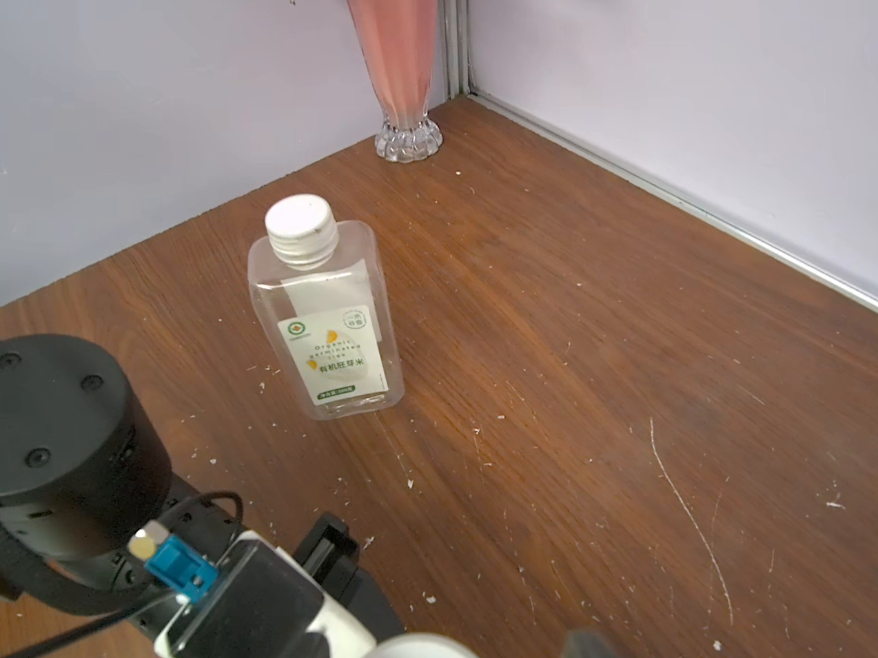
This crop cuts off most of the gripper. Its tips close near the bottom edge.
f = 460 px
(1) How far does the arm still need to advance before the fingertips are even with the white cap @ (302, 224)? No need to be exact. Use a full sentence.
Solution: Only counting the approach direction, the white cap @ (302, 224) is forward of the fingertip plane by 0.22 metres.
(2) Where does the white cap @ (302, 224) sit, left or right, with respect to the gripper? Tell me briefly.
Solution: The white cap @ (302, 224) lies to the gripper's left.
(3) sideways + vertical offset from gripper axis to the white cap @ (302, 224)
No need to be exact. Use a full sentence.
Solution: It's 0.08 metres to the left and 0.05 metres up in the gripper's frame.
